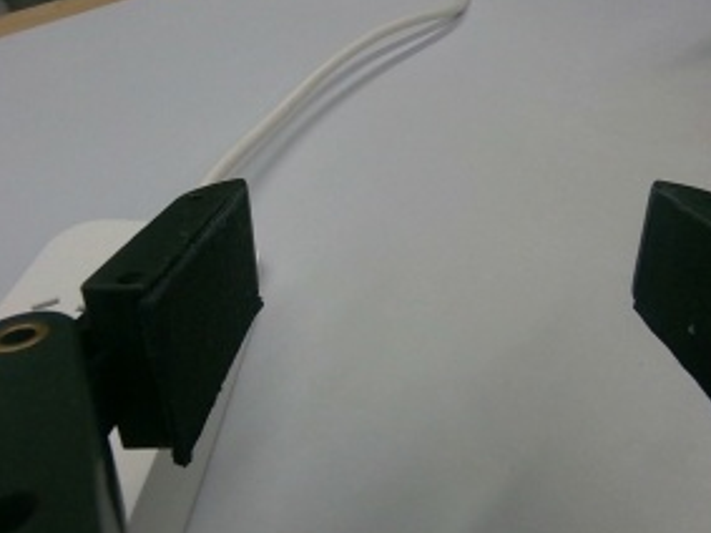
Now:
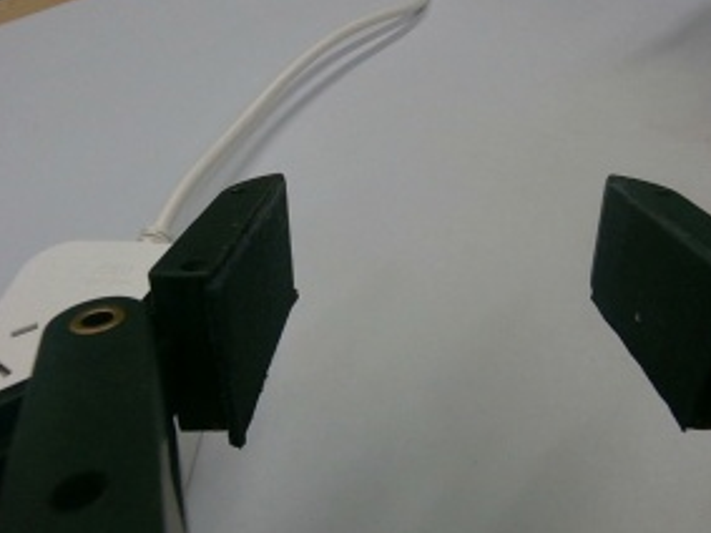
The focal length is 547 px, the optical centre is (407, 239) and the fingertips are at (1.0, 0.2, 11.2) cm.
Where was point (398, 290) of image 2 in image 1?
[419, 293]
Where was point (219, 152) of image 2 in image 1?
[246, 147]
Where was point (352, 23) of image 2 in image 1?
[389, 24]
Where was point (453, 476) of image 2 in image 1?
[482, 486]
